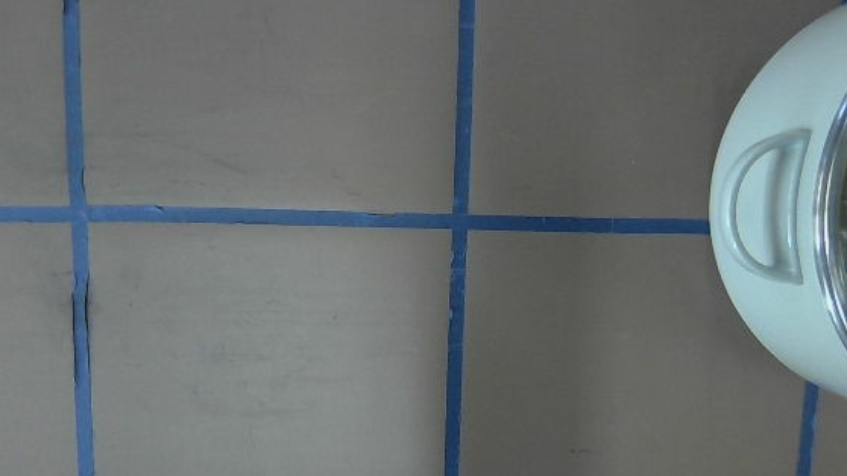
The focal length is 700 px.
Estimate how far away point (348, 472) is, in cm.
46.6
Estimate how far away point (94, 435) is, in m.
0.458
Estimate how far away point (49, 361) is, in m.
0.451
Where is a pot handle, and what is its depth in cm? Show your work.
Pixel: (785, 269)
Edges: (759, 275), (766, 140)
Apparent size = sqrt((766 - 759)**2 + (275 - 140)**2) = 135 px
True size ~ 6.4 cm
Distance from the camera = focal length * true size / apparent size = 700 * 6.4 / 135 = 33.2 cm
